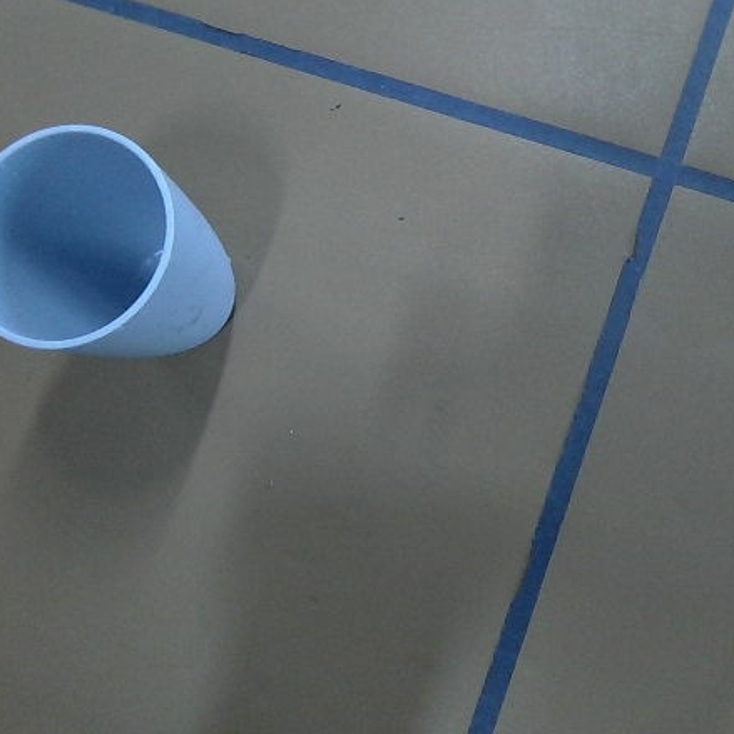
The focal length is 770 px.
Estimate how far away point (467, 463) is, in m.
0.343
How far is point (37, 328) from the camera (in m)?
0.285
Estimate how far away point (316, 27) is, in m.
0.381
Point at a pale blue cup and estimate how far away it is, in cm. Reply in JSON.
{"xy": [84, 253], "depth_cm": 33.6}
